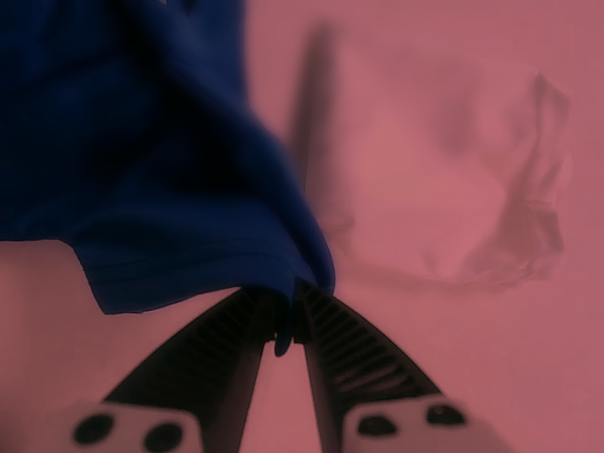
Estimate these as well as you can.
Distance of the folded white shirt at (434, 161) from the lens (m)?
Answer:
0.237 m from the camera.
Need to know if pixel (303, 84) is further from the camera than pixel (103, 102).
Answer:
Yep
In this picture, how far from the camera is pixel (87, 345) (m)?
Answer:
0.199 m or so.
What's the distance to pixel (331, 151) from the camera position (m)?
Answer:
I'd say 0.213 m.
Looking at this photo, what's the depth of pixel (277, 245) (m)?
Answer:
About 0.138 m.
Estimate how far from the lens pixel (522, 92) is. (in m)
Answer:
Looks like 0.253 m.
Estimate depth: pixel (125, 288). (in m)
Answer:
Somewhere near 0.145 m.
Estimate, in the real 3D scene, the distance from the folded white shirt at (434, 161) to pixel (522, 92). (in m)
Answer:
Somewhere around 0.073 m.
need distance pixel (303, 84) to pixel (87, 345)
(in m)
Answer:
0.173 m
